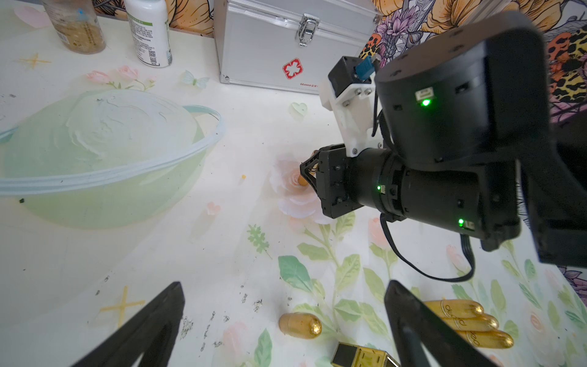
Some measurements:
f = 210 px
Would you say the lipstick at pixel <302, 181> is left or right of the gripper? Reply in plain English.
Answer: Relative to my fingers, the lipstick at pixel <302, 181> is on my right.
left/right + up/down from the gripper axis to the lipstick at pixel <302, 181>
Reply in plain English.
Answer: Aligning the claw with the lipstick at pixel <302, 181> in the gripper's frame takes 23mm right and 63mm down.
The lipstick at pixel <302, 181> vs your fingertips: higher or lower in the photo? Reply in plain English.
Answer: In the photo, the lipstick at pixel <302, 181> appears higher than the fingertips.
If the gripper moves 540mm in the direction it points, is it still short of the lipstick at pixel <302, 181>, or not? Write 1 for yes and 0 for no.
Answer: 0
